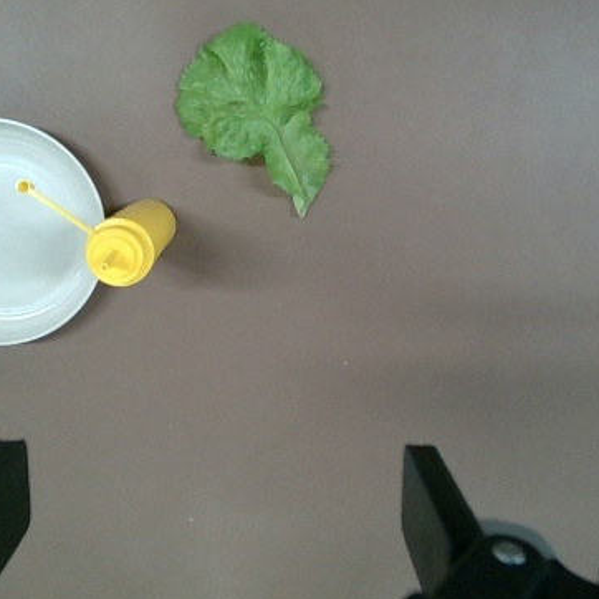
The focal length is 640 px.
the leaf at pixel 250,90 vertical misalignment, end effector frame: Up by 13 cm.
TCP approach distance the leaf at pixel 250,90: 40 cm.
